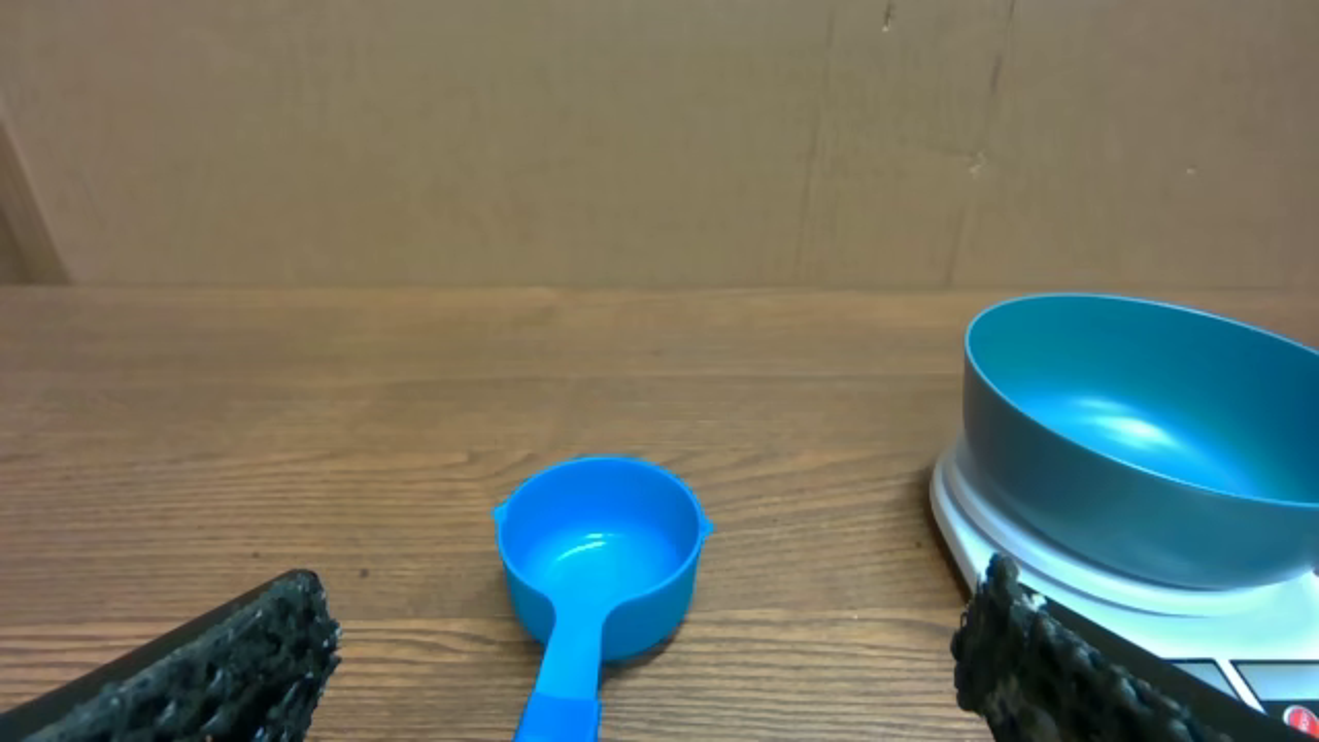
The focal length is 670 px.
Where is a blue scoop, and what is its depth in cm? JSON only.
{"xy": [602, 522], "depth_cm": 32.6}
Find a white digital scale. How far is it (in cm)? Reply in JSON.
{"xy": [1233, 635], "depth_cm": 26.8}
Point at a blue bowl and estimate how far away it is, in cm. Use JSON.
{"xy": [1142, 402], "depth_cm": 35.7}
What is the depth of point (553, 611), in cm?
24.4
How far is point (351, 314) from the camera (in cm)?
56.3
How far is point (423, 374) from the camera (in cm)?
47.9
